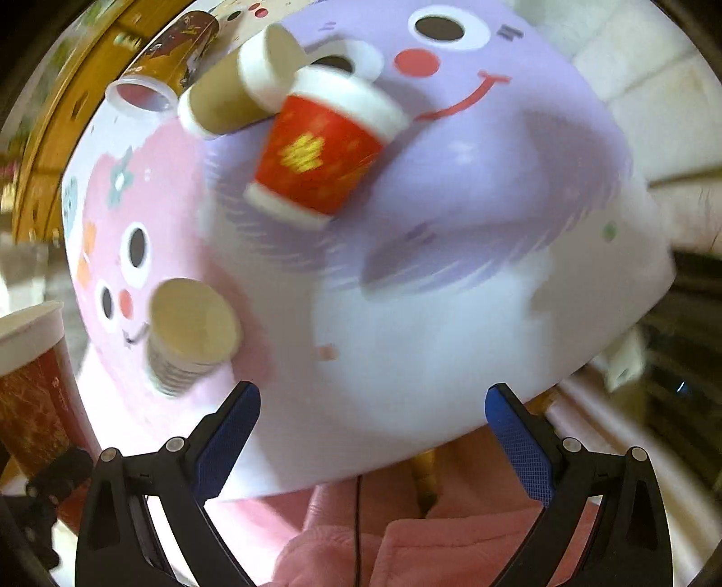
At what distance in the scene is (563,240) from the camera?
0.442 feet

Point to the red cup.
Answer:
[320,149]

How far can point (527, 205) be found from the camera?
134 mm

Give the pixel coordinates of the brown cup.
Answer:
[235,90]

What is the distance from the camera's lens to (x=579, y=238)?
0.133 meters

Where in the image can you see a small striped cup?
[189, 334]

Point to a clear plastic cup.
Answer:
(142, 92)
